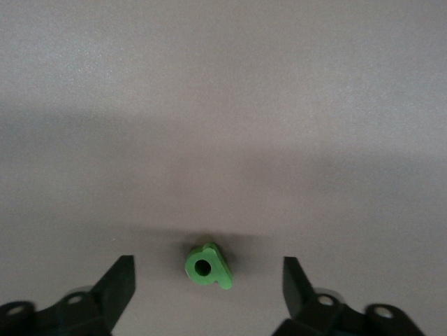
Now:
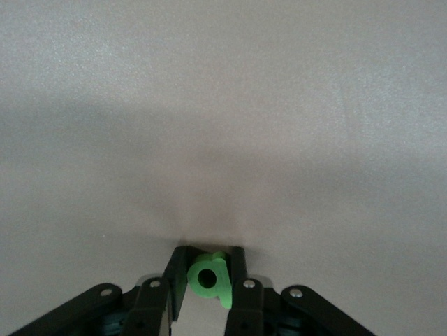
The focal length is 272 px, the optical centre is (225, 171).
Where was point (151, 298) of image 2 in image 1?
on the gripper
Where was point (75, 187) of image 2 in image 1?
[75, 187]
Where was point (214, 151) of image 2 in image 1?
[203, 150]
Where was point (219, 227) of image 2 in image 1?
[210, 219]
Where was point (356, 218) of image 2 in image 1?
[335, 208]
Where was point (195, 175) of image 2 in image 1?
[187, 173]
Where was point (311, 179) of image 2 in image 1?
[293, 173]
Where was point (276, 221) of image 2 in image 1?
[262, 212]
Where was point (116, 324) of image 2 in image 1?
on the gripper
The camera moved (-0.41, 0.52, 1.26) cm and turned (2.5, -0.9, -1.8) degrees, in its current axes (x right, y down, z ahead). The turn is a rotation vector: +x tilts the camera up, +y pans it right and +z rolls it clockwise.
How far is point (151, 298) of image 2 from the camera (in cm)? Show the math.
Match in image 1: it moves with the camera, so can't triangulate
Estimated depth ≈ 10.6 cm
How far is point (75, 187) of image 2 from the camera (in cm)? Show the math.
Match in image 1: (75, 187)
Lens distortion: small
Corrected for the turn = (75, 187) rotated by (-2.5, 0.9, 1.8) degrees = (79, 194)
Parallax in y = 194 - 187 = 7 px, too small to triangulate
Estimated depth ≈ 15.2 cm
